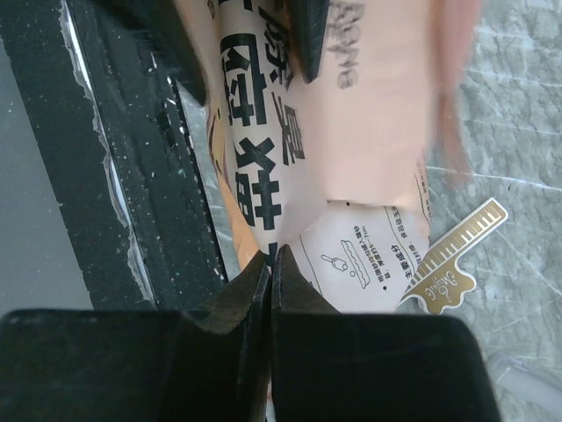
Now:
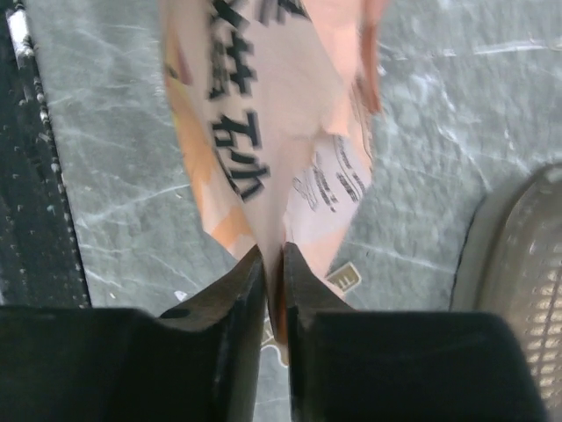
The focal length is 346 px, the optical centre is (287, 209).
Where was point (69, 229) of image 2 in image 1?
[200, 191]
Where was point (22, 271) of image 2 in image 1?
[158, 238]
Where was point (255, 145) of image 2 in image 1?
moved
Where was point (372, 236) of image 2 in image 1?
[513, 168]
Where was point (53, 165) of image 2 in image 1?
[181, 128]
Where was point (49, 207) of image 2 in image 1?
[180, 171]
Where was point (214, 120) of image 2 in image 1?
moved
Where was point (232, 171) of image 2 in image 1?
moved
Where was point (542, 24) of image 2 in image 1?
out of view
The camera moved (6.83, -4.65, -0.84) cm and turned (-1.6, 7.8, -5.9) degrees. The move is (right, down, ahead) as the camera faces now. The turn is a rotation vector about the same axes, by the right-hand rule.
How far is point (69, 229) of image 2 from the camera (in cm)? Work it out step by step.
In image 1: (200, 191)
Lens distortion: small
Corrected for the turn = (200, 191) rotated by (1.6, -7.8, 5.9) degrees = (151, 168)
Disparity in x = 151 − 69 = 82 px
Pixels from centre = 151 − 287 = -136 px
Depth = (focal length × move right − pixels from centre × move ahead) / disparity = (346 × 6.83 − (-136) × (-0.84)) / 82 = (2363.18 − 114.24) / 82 = 2248.94 / 82 = 27.4 cm
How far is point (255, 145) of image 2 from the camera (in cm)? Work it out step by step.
In image 1: it moved, so can't triangulate
Estimated depth ≈ 10.9 cm
